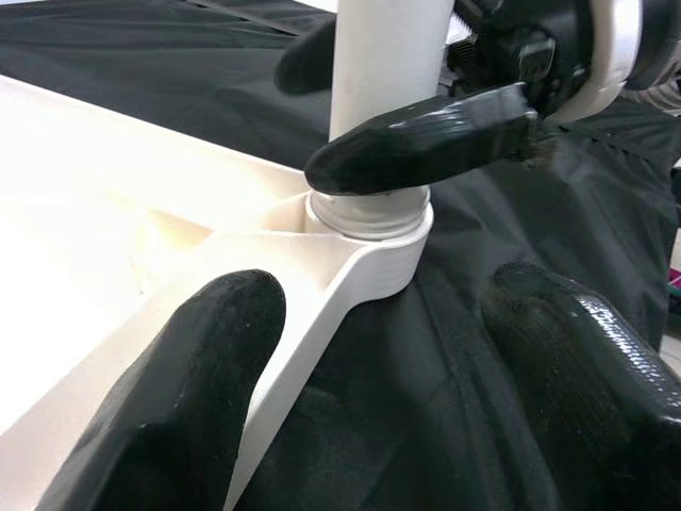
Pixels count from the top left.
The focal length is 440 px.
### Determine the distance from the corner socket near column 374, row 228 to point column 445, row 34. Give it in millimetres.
It comes to 71 mm.

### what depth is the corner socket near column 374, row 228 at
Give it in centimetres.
Close to 17.0 cm.

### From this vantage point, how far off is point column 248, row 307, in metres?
Approximately 0.082 m.

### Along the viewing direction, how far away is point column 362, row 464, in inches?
Around 5.6 in.

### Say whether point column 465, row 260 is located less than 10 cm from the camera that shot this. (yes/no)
no

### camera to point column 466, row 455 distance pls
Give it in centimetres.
The camera is 14.7 cm from point column 466, row 455.

